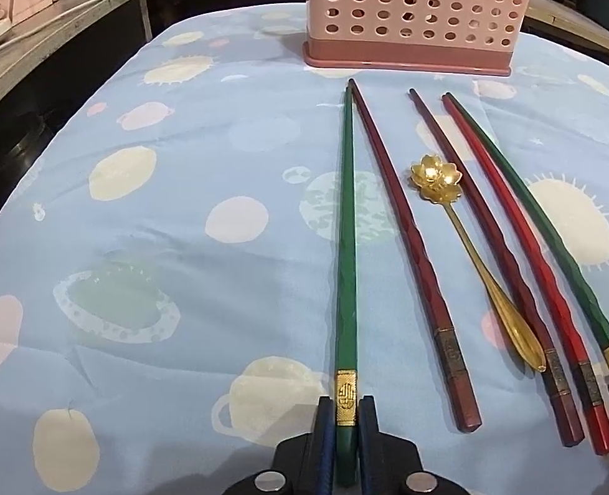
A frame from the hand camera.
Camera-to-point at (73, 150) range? Approximately 0.237 m.
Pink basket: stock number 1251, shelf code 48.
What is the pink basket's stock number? The pink basket's stock number is 1251.
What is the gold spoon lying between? It is lying between two dark red chopsticks.
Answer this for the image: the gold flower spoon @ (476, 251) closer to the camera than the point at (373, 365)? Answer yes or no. No.
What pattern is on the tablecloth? It has planets and rounded blobs scattered over a light blue background.
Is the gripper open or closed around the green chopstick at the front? Closed
